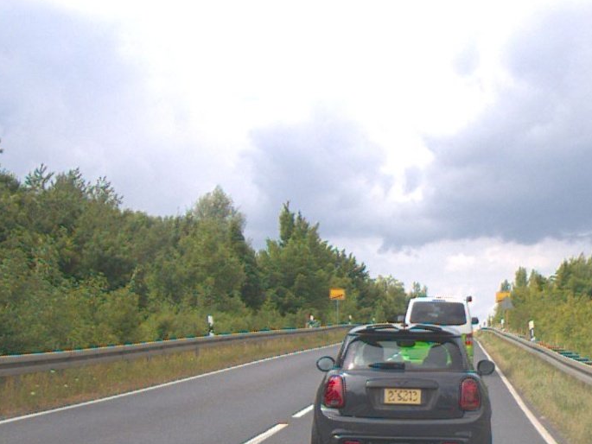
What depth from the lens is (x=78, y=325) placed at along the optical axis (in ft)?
115

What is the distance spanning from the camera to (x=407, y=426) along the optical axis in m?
12.5

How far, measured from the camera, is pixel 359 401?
497 inches

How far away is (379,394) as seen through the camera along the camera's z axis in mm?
12628

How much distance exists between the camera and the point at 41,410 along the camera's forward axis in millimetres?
21584

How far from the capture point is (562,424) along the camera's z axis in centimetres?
1989

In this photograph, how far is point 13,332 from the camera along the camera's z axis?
27009mm

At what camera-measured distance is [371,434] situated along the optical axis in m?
12.6
